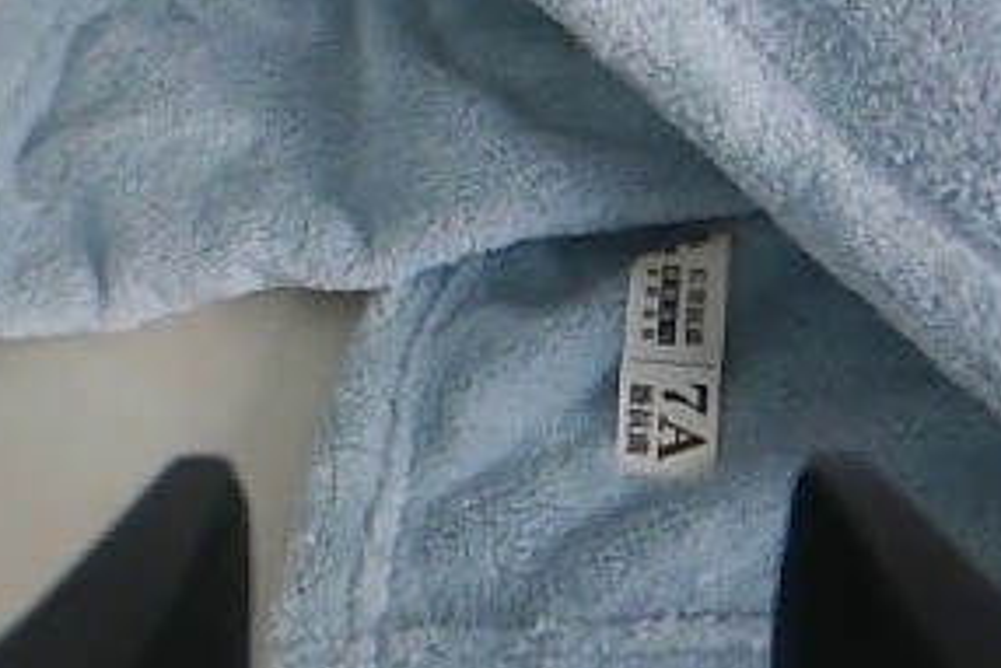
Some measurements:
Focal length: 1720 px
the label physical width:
21 millimetres.
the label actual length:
48 millimetres.
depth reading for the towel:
340 millimetres.
